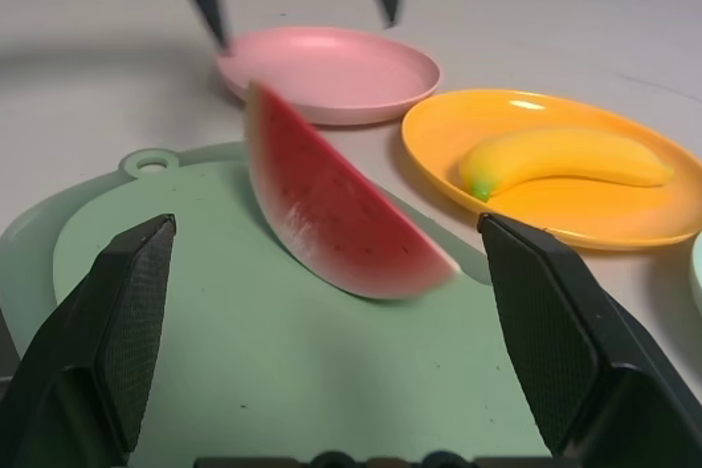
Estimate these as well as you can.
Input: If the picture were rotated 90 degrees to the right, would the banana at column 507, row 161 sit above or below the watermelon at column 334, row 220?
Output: below
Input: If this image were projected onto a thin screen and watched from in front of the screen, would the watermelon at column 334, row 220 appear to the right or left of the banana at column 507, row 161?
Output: left
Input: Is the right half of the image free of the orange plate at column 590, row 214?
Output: no
